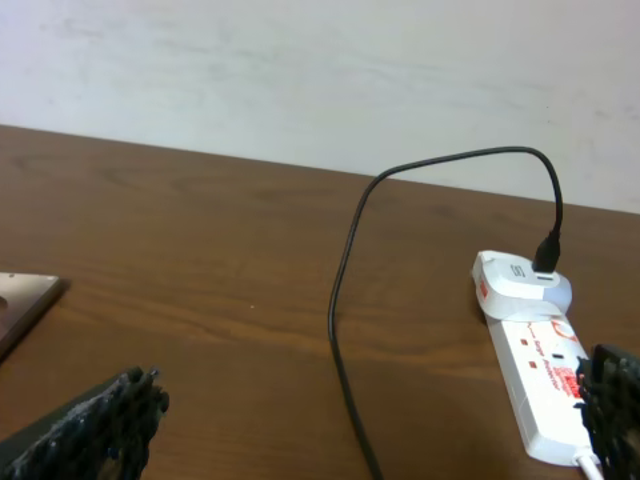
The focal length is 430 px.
Query: is the camera less than 4cm away from the spot at [588, 403]
(Y/N)
Result: N.
Query: Estimate the camera's range to the spot at [412, 379]. Round it.
Result: Approximately 31cm.
Query: I need the depth offset of the spot at [127, 198] relative to the spot at [214, 460], please. Round it.
Result: Approximately 25cm.
Query: Say the depth of the spot at [350, 339]. Round it.
Result: Approximately 34cm.
Query: depth check: the spot at [431, 382] vs the spot at [192, 175], which is farther
Result: The spot at [192, 175].
Query: Judging from the image, how far is the spot at [588, 403] from the spot at [431, 382]? Round it.
Result: Approximately 24cm.
Query: how far away is the spot at [127, 198] from the spot at [192, 175]
Round it.
Result: Approximately 9cm.
